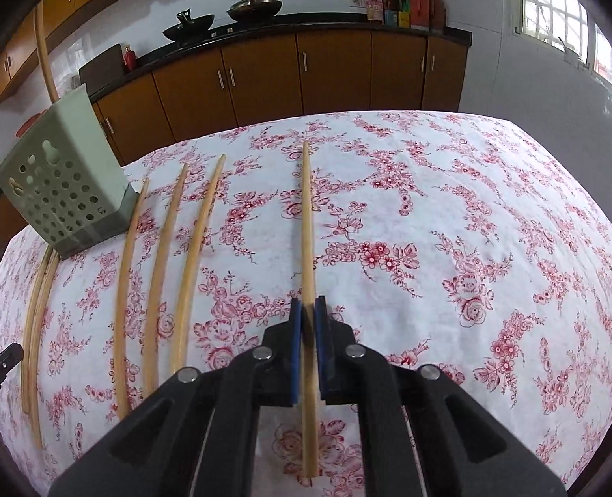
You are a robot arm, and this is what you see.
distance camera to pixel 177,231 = 0.18 m.
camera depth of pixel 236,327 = 0.13 m.
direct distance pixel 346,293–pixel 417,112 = 0.33 m.
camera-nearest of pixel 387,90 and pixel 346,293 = Pixel 346,293.
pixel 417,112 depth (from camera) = 0.31 m.
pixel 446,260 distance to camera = 0.14 m.
